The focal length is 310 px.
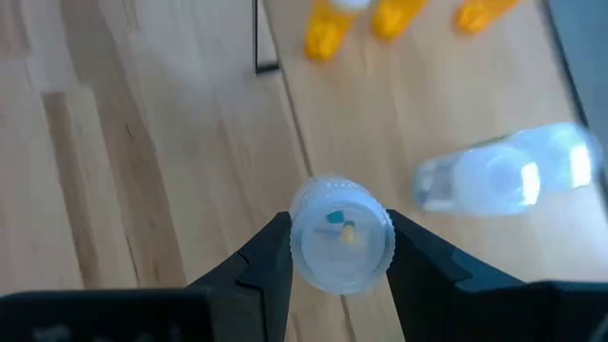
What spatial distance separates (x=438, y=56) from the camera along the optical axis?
20.3cm

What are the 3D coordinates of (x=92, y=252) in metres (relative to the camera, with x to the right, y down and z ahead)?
(-0.203, 0.075, 0.283)

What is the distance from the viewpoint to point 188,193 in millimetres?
304

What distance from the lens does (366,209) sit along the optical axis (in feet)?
0.302

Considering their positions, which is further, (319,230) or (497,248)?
(497,248)

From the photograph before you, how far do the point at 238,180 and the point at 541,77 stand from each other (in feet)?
0.878

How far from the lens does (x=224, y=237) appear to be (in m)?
0.306

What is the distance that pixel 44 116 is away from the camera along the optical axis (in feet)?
0.944

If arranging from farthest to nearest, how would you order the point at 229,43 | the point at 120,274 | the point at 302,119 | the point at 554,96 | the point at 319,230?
1. the point at 229,43
2. the point at 120,274
3. the point at 554,96
4. the point at 302,119
5. the point at 319,230

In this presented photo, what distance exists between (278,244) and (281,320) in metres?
0.022

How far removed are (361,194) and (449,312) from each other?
1.67 inches

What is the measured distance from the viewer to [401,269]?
0.273 ft

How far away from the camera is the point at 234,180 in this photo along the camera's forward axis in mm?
314

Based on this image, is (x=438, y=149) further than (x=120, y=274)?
No

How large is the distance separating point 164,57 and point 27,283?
244 mm

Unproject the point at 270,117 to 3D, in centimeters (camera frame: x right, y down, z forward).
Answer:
(-4.2, -5.7, 32.8)

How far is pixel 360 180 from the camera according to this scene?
0.185 meters

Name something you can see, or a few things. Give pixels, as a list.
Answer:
- clear white-capped medicine bottle [339,235]
